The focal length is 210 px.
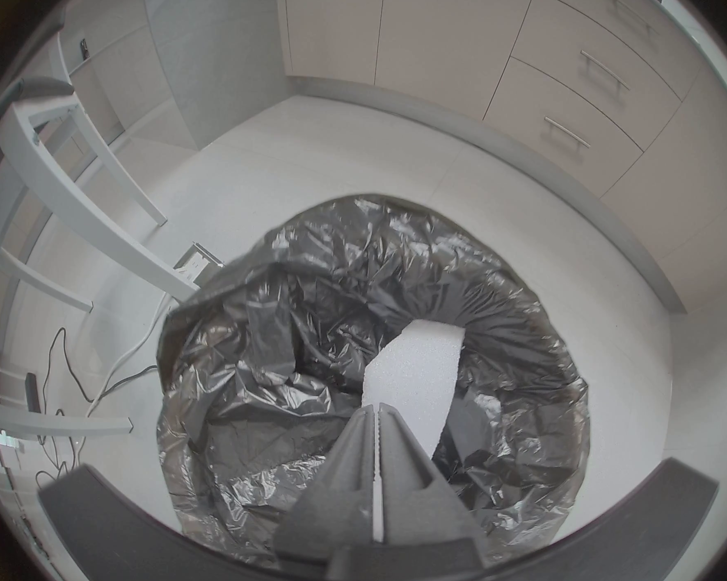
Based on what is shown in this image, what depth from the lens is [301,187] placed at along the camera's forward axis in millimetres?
473

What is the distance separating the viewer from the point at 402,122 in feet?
2.083

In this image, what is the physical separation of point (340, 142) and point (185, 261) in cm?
51.9

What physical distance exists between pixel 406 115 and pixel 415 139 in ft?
0.544

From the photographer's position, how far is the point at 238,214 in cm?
43.7

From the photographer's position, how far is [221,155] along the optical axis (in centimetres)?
53.8

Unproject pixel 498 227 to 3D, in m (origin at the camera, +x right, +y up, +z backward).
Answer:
(0.329, 0.158, -0.454)

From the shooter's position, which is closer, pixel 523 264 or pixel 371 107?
pixel 523 264

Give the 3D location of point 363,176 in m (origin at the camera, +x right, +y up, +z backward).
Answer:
(-0.001, 0.284, -0.495)

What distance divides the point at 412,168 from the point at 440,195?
0.118 metres

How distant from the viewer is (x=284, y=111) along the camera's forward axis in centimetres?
66.0

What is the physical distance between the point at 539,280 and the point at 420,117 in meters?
0.664

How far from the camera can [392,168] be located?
1.688 ft

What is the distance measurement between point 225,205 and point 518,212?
763mm

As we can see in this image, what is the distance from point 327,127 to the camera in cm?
60.0

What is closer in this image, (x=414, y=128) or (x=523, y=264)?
(x=523, y=264)

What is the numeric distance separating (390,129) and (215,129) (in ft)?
2.010

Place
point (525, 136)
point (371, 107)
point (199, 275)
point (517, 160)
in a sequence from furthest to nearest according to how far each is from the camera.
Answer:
point (371, 107) > point (517, 160) > point (525, 136) > point (199, 275)

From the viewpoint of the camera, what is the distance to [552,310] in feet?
1.222

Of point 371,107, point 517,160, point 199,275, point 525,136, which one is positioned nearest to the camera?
point 199,275

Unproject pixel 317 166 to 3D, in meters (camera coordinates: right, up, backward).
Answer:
(-0.123, 0.327, -0.509)

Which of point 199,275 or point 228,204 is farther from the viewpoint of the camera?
point 228,204

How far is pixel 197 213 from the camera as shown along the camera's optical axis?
439 millimetres
